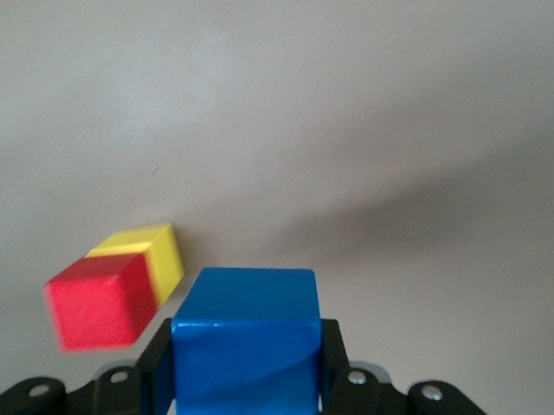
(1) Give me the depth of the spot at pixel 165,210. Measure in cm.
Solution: about 34.1 centimeters
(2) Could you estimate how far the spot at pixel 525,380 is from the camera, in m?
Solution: about 0.360 meters
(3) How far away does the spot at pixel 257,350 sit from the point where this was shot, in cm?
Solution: about 14.4 centimeters
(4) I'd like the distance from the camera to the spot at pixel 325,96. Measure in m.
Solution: about 0.308 meters
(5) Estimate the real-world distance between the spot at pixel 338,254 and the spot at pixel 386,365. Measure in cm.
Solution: about 11.3 centimeters
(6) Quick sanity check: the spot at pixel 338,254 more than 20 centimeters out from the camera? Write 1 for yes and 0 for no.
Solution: 1
